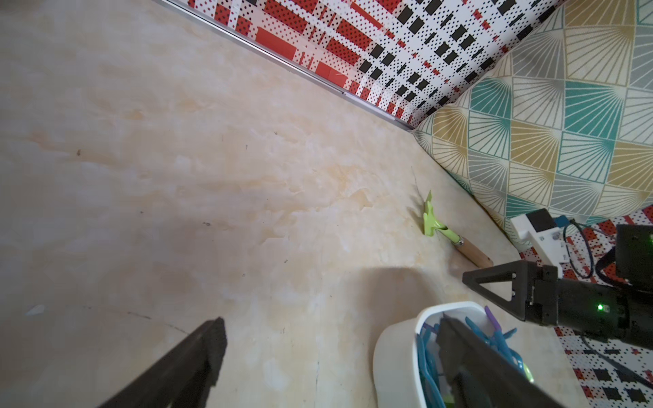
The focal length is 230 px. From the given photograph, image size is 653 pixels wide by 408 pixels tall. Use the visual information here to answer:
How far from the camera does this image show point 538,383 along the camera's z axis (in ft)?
1.261

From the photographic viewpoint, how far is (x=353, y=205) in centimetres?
31.3

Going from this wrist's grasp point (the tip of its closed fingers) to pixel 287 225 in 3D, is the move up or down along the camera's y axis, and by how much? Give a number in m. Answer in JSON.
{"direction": "up", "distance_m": 0.027}

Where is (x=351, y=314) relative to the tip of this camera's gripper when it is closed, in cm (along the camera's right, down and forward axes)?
(2.3, 6.1, 14.6)

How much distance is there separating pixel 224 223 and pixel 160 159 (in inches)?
2.95

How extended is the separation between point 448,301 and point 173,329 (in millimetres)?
343

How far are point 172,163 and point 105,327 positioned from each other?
12.3 cm

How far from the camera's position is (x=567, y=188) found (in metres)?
0.425

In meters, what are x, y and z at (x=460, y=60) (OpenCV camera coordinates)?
(0.269, -0.272, 0.471)

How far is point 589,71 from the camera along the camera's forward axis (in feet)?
1.146

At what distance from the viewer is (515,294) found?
292 millimetres

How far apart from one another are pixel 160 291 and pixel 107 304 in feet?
0.090

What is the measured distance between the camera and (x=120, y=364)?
138mm

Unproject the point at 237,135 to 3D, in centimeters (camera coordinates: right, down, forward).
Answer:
(-10.3, -7.0, 25.7)

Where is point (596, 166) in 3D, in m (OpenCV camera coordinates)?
(0.456, -0.057, 0.391)

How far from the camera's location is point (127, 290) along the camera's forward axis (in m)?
0.154

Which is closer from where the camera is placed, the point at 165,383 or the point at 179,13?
the point at 165,383

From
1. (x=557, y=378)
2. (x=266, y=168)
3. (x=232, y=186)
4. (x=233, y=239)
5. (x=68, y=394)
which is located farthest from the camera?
(x=557, y=378)

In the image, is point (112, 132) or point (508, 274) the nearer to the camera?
point (112, 132)

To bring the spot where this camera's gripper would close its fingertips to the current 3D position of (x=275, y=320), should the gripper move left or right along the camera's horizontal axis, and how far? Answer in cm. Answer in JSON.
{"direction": "left", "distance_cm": 4.7}

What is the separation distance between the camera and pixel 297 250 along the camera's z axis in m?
0.237

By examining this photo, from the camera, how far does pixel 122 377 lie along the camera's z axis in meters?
0.136

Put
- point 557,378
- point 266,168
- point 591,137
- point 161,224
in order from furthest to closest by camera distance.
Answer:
point 557,378, point 591,137, point 266,168, point 161,224

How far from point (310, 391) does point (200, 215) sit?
0.546ft

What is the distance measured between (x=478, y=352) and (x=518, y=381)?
1.2 centimetres

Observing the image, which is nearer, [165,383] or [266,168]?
[165,383]

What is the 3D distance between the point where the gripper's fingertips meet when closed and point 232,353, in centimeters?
11.9
